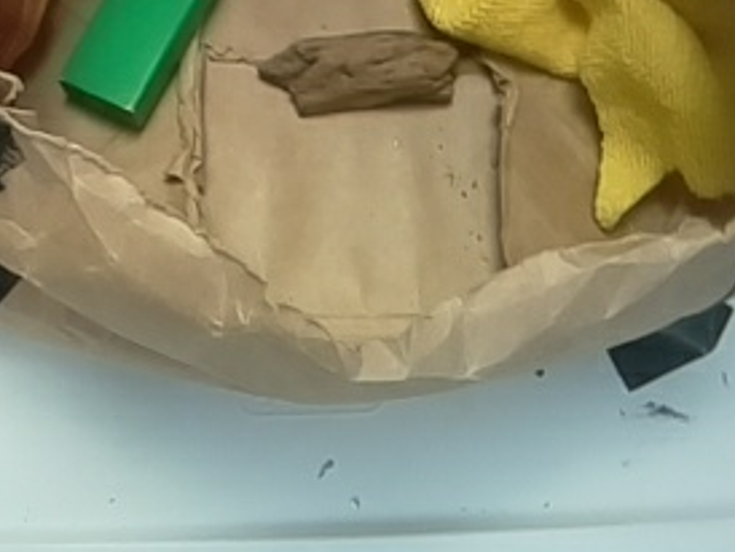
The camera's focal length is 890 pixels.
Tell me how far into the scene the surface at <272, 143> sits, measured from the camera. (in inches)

About 12.0 inches.

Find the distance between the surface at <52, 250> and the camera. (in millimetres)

That's 174 millimetres.

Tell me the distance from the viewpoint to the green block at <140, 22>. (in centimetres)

Estimated at 28.6 centimetres.

